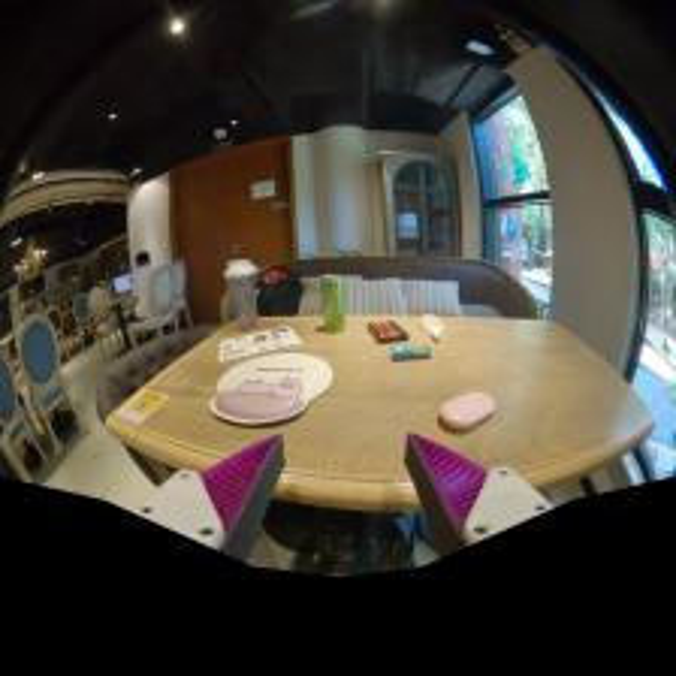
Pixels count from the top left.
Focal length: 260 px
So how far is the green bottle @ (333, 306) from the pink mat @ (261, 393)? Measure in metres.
0.34
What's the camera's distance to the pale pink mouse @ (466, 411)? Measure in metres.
0.34
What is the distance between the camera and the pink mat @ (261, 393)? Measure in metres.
0.44
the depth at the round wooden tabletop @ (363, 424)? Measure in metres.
0.37
